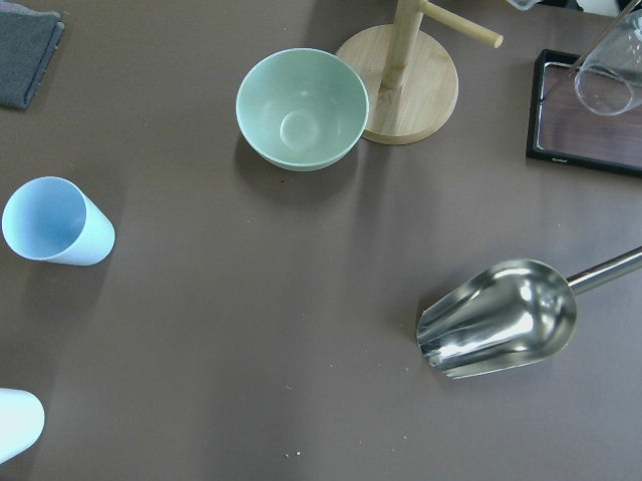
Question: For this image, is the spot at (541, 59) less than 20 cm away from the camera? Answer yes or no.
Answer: no

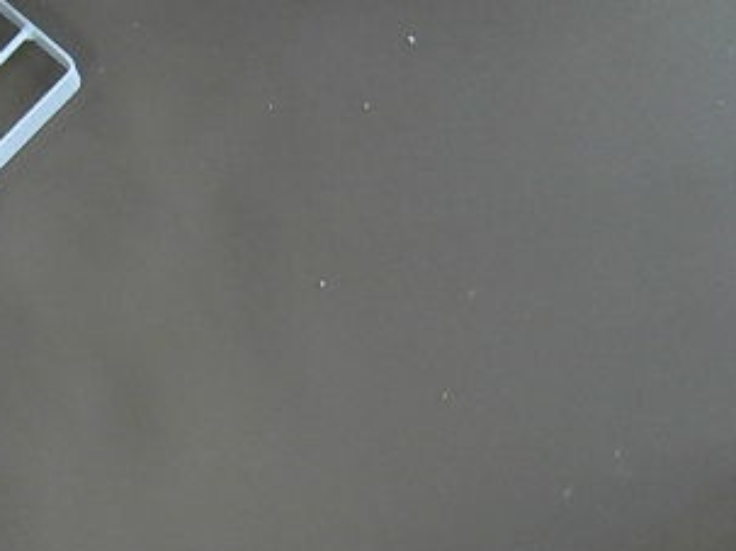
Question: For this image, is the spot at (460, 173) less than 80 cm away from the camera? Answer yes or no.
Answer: yes

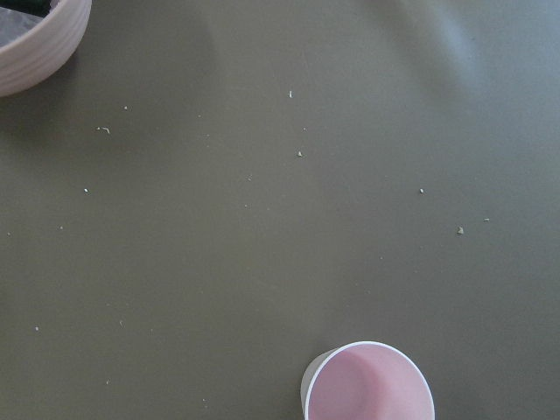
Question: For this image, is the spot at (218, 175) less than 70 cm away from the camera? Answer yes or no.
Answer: yes

